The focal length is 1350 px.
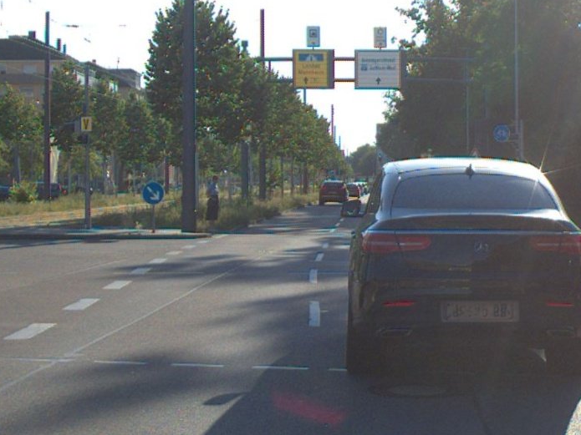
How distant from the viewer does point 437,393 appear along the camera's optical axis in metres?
10.1

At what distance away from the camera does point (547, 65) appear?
5050 centimetres

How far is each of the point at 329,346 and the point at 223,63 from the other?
113 ft

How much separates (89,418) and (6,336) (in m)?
5.05

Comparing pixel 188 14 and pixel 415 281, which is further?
pixel 188 14

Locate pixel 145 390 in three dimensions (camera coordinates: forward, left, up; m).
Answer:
(10.31, 1.07, -1.23)

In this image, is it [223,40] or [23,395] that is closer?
[23,395]

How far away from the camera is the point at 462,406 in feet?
31.0

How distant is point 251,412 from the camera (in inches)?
364

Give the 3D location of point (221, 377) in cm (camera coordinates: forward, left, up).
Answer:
(1093, 54, -122)

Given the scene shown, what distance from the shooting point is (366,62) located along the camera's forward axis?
199 feet

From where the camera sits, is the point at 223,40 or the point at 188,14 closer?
the point at 188,14

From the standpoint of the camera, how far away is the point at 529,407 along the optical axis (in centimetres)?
937

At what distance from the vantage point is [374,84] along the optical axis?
60670 mm

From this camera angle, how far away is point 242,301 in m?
17.6

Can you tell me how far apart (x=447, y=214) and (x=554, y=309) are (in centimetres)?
103

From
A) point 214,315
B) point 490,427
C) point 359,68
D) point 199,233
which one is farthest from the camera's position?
point 359,68

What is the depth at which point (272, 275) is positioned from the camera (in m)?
22.1

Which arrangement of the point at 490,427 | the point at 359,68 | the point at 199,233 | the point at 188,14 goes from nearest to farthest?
the point at 490,427
the point at 199,233
the point at 188,14
the point at 359,68

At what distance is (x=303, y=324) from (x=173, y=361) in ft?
10.7

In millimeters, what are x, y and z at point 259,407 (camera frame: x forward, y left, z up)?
(9465, 211, -1252)

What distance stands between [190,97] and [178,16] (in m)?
6.29

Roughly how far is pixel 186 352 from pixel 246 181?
161 feet
